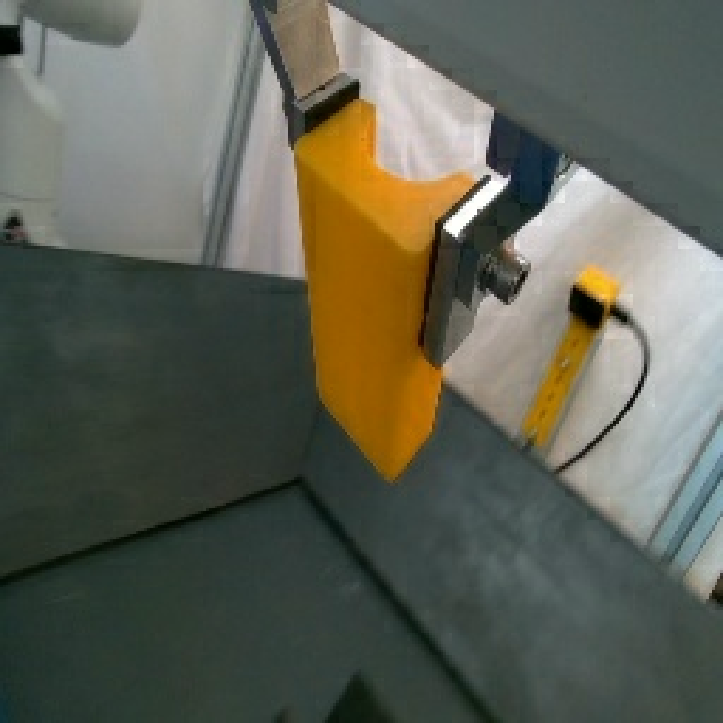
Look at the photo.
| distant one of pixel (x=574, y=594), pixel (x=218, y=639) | Pixel (x=574, y=594). |
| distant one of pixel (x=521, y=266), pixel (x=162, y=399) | Pixel (x=162, y=399). |
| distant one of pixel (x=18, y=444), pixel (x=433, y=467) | Pixel (x=433, y=467). |
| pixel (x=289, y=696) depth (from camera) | 0.366 m. |
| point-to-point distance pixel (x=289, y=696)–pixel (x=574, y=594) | 0.296 m. |
